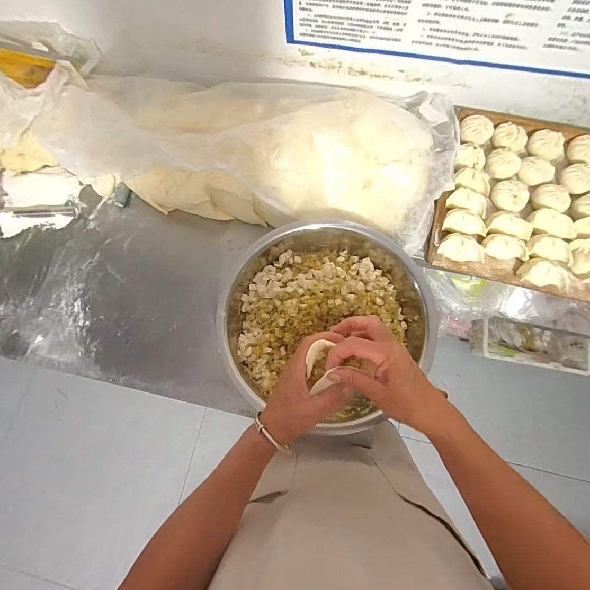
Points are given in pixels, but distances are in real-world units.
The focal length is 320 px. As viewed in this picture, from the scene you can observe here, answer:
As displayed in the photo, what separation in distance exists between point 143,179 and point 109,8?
1.545 feet

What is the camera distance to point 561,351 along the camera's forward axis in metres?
1.188

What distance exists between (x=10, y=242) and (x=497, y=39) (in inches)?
46.14

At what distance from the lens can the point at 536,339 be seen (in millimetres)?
1214

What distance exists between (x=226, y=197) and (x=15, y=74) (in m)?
0.586

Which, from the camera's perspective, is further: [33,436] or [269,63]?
[33,436]

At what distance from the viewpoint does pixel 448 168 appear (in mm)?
671

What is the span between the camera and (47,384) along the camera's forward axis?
1.416 m

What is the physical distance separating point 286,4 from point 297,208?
0.419m

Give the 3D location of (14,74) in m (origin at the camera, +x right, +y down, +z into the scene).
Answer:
(-0.657, -0.515, 0.748)

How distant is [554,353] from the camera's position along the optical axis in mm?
1200

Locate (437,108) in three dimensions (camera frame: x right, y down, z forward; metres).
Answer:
(0.323, -0.424, 0.726)

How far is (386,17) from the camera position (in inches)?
25.51

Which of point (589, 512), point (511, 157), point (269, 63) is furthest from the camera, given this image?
point (589, 512)

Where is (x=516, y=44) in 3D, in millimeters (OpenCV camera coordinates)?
(445, -502, 642)

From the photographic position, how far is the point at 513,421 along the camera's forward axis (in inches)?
54.51

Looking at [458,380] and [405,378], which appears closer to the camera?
[405,378]

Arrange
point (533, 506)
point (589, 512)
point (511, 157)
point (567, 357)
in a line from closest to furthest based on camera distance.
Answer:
1. point (533, 506)
2. point (511, 157)
3. point (567, 357)
4. point (589, 512)

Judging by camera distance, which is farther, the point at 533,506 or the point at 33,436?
the point at 33,436

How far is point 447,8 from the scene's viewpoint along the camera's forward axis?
614 mm

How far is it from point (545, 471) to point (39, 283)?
1.926 meters

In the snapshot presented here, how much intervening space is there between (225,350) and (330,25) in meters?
0.712

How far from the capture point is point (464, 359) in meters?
1.386
